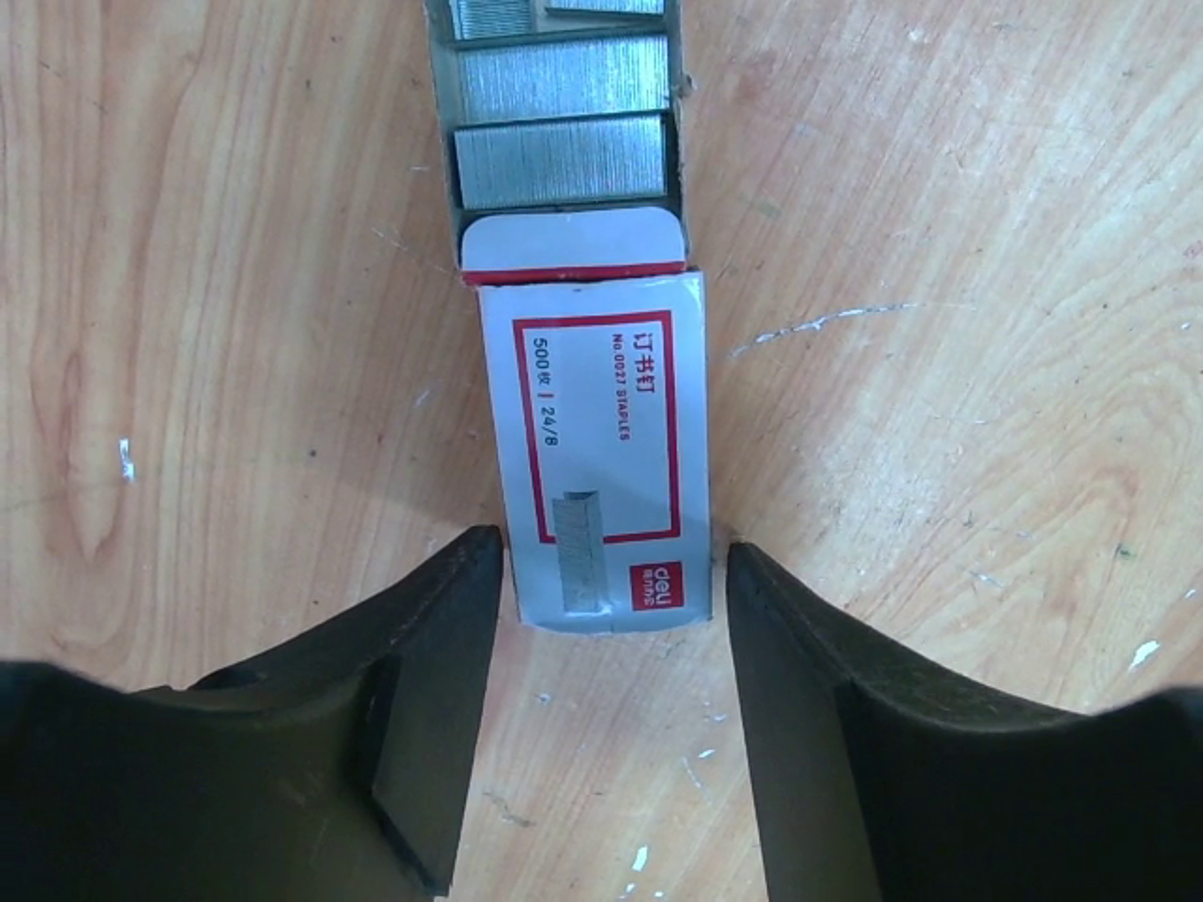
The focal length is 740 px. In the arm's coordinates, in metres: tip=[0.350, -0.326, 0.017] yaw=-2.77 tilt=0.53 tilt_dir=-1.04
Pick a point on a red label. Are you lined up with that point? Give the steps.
Red label: at (658, 583)
Spot straight below the gripper: (609, 548)
Error right in the image ≈ 0.010 m
Error up in the image ≈ -0.002 m
Image right, in the arm's axes = (cos(yaw), sin(yaw)) = (cos(-2.77), sin(-2.77)) = (-0.932, -0.363)
Image up, in the arm's axes = (-sin(yaw), cos(yaw)) = (0.363, -0.932)
Move = error right * image right + error up * image up = 0.010 * (-0.932, -0.363) + (-0.002) * (0.363, -0.932) = (-0.010, -0.002) m
Goal = tip + move = (0.350, -0.326) + (-0.010, -0.002) = (0.340, -0.328) m
Distance to move = sqrt((-0.010)^2 + (-0.002)^2) = 0.010 m
Lined up (within 0.02 m)? 0.010 < 0.02, so yes
